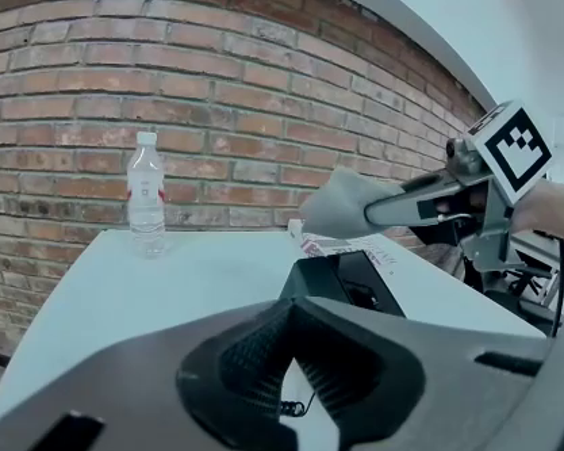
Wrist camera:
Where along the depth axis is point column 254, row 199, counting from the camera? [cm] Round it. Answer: 52 cm
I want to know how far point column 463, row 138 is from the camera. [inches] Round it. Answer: 6 in
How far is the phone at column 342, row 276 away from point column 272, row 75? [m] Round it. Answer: 0.46 m
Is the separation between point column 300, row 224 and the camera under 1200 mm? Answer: yes
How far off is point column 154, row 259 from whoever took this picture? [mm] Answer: 362 mm
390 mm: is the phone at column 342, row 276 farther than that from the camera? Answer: no
